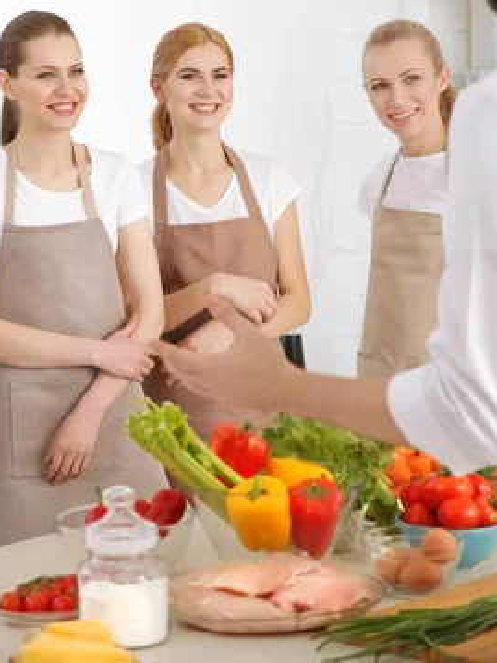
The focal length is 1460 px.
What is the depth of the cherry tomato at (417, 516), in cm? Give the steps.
Endpoints: (401, 517), (436, 519)
Actual size ≈ 5.0 cm
Apparent size = √((436 − 401)² + (519 − 517)²) = 35 px
Depth = focal length × actual size / apparent size = 1460 × 5.0 / 35 = 208.6 cm
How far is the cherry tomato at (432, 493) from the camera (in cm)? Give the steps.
Endpoints: (432, 477), (432, 510)
Actual size ≈ 4.8 cm
Apparent size = 510 − 477 = 33 px
Depth = focal length × actual size / apparent size = 1460 × 4.8 / 33 = 212.4 cm
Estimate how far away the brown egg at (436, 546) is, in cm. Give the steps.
Endpoints: (419, 546), (459, 546)
Actual size ≈ 5.5 cm
Apparent size = 459 − 419 = 40 px
Depth = focal length × actual size / apparent size = 1460 × 5.5 / 40 = 200.8 cm
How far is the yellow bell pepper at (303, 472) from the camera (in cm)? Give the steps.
Endpoints: (265, 472), (331, 472)
Actual size ≈ 9.4 cm
Apparent size = 331 − 265 = 66 px
Depth = focal length × actual size / apparent size = 1460 × 9.4 / 66 = 207.9 cm
